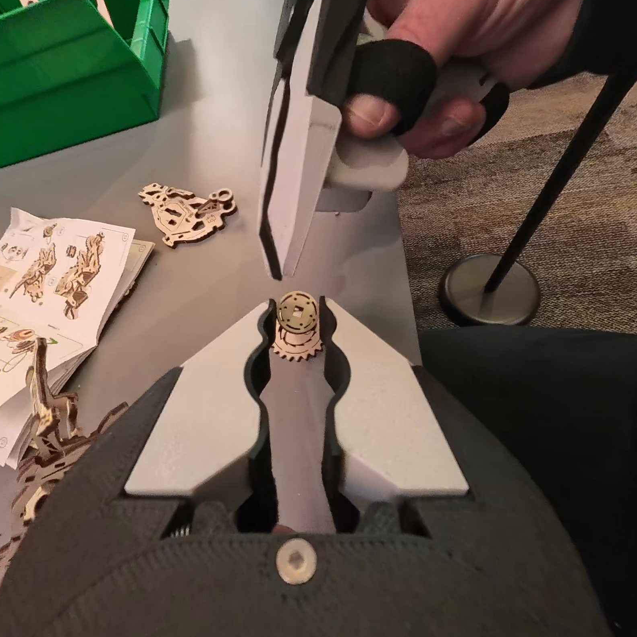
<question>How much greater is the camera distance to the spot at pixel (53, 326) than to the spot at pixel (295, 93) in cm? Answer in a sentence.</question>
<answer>The extra depth of the spot at pixel (53, 326) over the spot at pixel (295, 93) is 9.8 centimetres.</answer>
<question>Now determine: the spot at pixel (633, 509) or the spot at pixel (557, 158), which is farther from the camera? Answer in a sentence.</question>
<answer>Of the spot at pixel (633, 509) and the spot at pixel (557, 158), the one with the larger depth is the spot at pixel (557, 158).</answer>
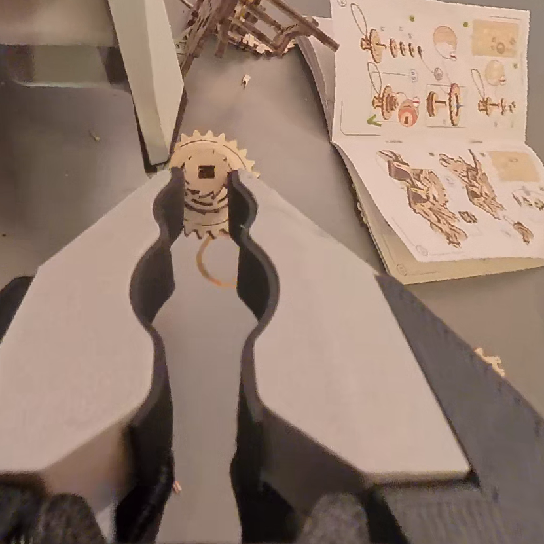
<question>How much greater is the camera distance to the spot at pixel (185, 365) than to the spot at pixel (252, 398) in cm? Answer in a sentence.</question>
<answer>The extra depth of the spot at pixel (185, 365) over the spot at pixel (252, 398) is 13.6 centimetres.</answer>
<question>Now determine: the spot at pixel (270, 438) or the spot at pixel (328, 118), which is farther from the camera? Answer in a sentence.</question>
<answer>Of the spot at pixel (270, 438) and the spot at pixel (328, 118), the one with the larger depth is the spot at pixel (328, 118).</answer>
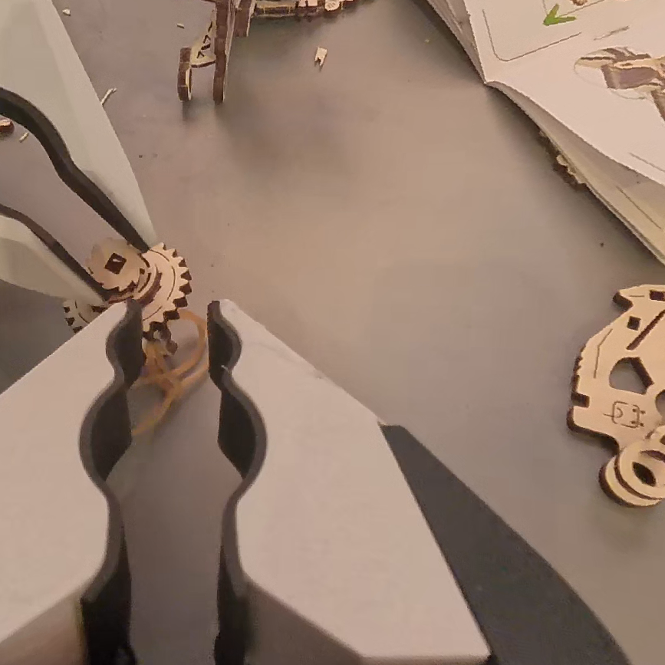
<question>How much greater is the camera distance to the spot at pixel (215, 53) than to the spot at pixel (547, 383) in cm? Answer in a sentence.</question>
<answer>The extra depth of the spot at pixel (215, 53) over the spot at pixel (547, 383) is 4.3 centimetres.</answer>
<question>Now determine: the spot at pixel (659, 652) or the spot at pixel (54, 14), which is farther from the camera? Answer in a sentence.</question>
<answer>Of the spot at pixel (659, 652) and the spot at pixel (54, 14), the one with the larger depth is the spot at pixel (659, 652).</answer>
